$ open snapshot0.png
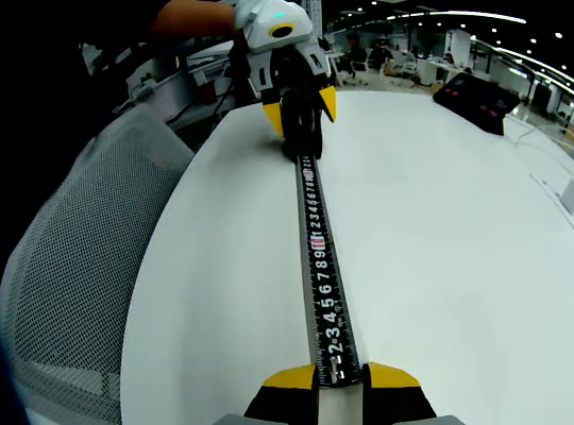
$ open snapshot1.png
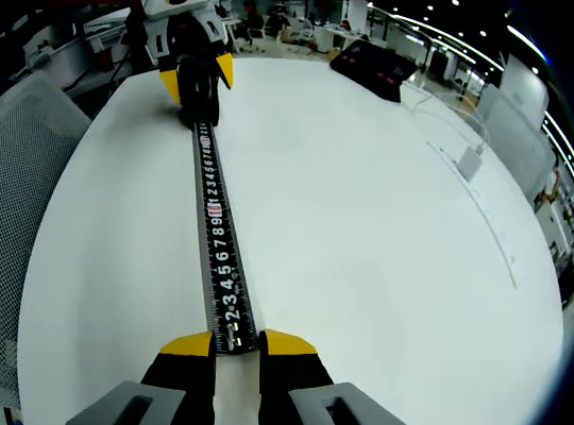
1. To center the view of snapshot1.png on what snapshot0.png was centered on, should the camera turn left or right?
left
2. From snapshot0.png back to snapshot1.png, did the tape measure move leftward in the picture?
yes
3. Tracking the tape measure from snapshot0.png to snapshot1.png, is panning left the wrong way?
no
